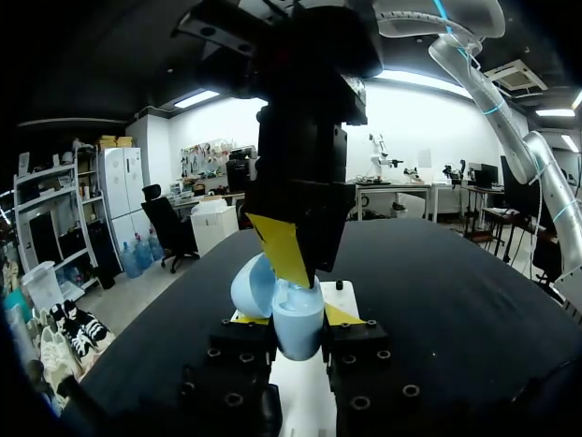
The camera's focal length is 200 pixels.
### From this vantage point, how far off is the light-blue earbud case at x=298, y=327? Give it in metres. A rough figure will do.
Approx. 0.08 metres

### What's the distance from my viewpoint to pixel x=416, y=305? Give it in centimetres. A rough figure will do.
Approx. 21 centimetres

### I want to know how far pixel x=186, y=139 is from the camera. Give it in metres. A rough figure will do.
Approx. 3.18 metres

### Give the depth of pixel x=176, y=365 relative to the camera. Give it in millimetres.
Approx. 147 millimetres

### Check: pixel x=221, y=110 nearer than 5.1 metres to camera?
Yep

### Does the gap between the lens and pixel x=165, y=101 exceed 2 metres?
Yep

